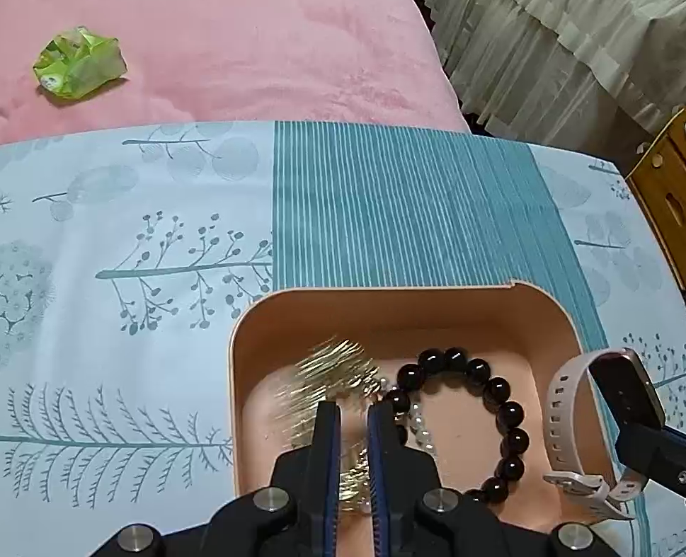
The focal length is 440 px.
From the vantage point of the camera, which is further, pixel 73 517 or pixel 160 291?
pixel 160 291

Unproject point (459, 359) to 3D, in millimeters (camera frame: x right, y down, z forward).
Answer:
(62, 43, 226)

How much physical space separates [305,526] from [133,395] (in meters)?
0.160

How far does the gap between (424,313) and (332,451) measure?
135 mm

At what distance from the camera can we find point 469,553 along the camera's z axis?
0.061 meters

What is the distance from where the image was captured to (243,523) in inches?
2.76

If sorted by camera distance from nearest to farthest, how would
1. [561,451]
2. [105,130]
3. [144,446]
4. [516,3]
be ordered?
[561,451] → [144,446] → [105,130] → [516,3]

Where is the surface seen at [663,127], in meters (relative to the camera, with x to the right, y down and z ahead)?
(0.779, -0.384, 0.808)

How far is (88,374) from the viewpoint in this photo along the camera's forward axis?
0.649 feet

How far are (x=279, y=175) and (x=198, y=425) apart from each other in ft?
0.573

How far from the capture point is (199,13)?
64.8cm

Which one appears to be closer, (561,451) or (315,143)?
(561,451)

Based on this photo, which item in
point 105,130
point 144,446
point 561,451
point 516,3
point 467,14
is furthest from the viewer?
point 467,14

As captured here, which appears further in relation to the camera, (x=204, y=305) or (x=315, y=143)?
(x=315, y=143)

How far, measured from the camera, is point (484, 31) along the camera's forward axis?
4.155 feet

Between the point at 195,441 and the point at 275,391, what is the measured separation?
48 mm

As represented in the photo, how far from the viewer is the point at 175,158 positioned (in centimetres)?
28.7

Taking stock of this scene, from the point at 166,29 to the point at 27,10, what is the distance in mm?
454

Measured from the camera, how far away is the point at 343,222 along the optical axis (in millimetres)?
279

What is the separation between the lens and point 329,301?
0.203 metres

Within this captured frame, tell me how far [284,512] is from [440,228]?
0.245 metres

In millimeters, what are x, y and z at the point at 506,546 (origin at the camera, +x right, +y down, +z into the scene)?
(28, 46, 61)

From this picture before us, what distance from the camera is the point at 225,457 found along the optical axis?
191 millimetres
